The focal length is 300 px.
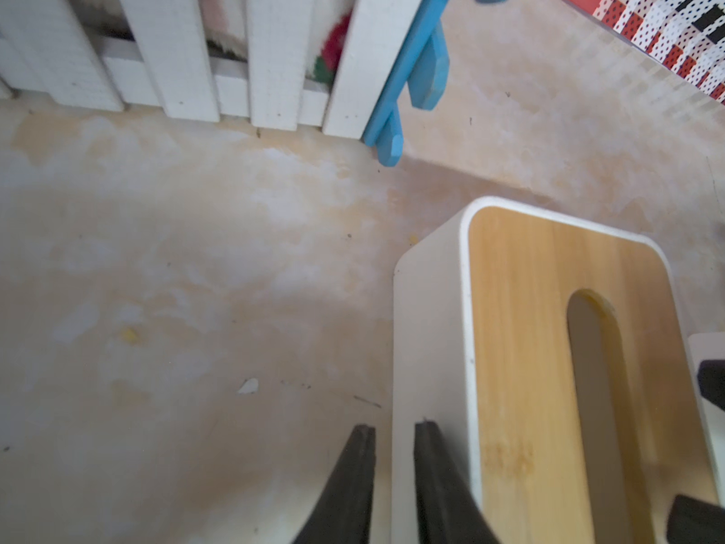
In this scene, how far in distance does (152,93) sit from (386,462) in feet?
0.53

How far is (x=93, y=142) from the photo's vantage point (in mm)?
123

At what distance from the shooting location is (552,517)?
0.08 m

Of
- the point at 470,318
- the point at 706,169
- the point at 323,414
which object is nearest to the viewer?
the point at 470,318

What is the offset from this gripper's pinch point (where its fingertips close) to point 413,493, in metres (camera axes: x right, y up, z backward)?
(0.009, -0.025, -0.014)

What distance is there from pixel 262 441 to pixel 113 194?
0.331ft

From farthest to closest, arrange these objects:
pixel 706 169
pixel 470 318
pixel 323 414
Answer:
pixel 706 169 > pixel 323 414 > pixel 470 318

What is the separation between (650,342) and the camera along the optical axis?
0.12 metres

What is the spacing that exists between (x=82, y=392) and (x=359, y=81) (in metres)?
0.14

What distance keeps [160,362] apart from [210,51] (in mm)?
103

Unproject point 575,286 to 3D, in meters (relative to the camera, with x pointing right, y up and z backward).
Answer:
(0.080, -0.005, -0.108)

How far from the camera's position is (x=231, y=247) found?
12.9cm

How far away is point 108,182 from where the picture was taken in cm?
12.2

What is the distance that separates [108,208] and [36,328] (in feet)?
0.14

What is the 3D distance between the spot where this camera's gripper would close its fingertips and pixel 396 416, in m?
0.04

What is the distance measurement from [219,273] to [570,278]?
135 millimetres

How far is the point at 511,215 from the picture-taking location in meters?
0.10

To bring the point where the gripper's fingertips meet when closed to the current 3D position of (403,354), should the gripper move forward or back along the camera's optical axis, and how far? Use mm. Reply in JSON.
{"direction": "forward", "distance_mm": 32}

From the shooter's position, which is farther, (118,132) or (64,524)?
(118,132)

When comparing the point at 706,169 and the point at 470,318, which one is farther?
the point at 706,169

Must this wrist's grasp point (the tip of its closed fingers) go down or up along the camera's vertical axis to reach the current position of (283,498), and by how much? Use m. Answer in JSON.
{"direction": "down", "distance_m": 0.028}

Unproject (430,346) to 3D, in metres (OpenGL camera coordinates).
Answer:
(0.025, -0.025, -0.107)

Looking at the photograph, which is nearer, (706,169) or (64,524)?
(64,524)

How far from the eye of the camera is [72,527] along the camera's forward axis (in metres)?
0.10

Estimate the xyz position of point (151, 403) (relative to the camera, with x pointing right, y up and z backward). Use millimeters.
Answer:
(-70, -41, -110)

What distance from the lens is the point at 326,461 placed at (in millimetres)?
122

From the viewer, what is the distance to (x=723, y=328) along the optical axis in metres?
0.23
